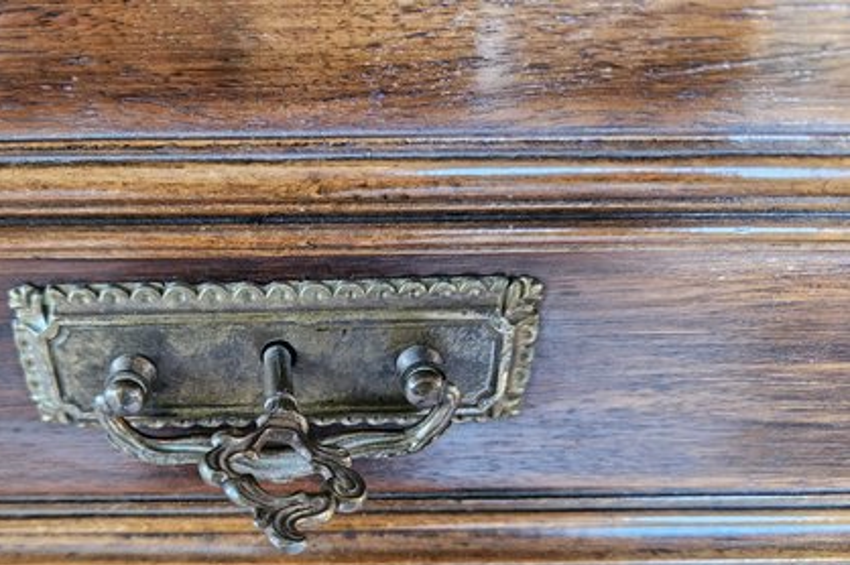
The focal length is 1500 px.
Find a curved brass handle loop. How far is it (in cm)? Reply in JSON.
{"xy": [281, 442], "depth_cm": 28.0}
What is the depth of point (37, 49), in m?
0.273
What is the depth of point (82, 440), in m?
0.310
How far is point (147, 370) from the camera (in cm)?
28.6
